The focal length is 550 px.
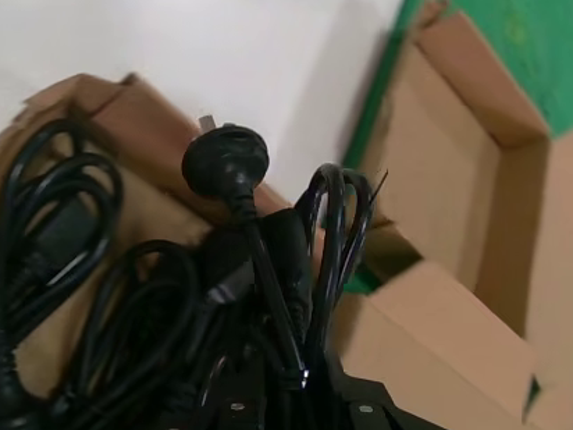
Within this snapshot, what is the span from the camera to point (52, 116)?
0.824 ft

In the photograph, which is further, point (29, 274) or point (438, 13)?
point (438, 13)

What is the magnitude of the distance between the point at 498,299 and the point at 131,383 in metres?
0.34

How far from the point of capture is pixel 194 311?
27.1cm

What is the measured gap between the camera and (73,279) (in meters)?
0.25

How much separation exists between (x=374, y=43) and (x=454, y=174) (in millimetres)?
145

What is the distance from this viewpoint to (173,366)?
0.886 feet

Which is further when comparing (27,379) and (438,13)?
(438,13)

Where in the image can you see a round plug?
(224, 159)

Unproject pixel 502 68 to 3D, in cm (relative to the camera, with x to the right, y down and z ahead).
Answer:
(20.3, -13.8, 51.3)

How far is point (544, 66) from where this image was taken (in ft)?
2.38

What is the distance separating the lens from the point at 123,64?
31.7 cm

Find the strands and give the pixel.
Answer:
[283, 256]

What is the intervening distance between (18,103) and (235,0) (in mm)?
185

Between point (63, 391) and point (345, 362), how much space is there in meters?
0.16

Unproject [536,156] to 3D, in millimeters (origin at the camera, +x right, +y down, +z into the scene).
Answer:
(252, -60, 561)

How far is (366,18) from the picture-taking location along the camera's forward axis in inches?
19.37

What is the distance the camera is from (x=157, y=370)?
0.27 m

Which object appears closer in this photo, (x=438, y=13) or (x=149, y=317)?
(x=149, y=317)
